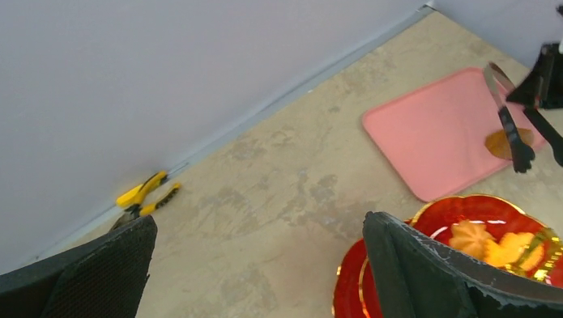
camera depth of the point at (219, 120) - 67 centimetres
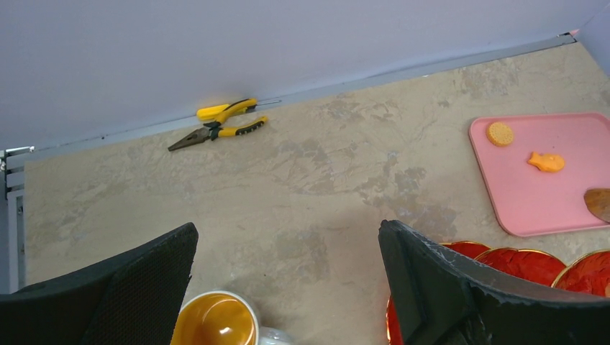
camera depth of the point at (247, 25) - 41 centimetres
